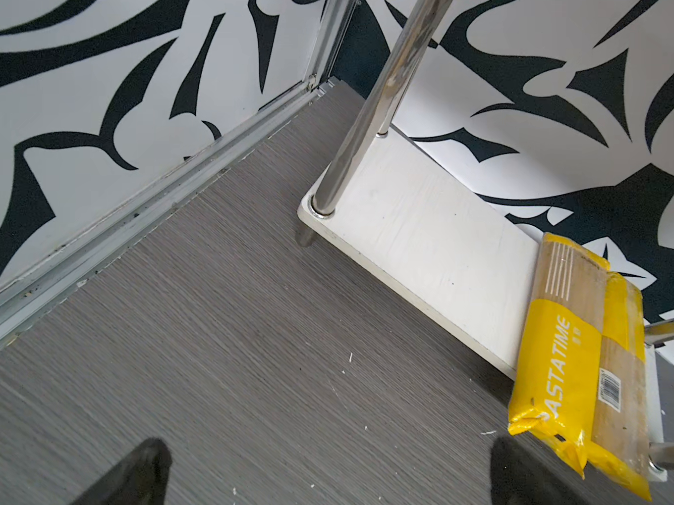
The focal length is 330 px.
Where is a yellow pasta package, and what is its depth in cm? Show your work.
Pixel: (558, 355)
Opposite edges: (520, 347), (599, 360)
Apparent size = sqrt((599 - 520)**2 + (360 - 347)**2) = 80 px
Real size ~ 8.6 cm
Depth = focal length * real size / apparent size = 330 * 8.6 / 80 = 35.5 cm
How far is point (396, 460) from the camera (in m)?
0.335
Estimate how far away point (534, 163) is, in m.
0.531
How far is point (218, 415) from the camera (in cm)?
29.6
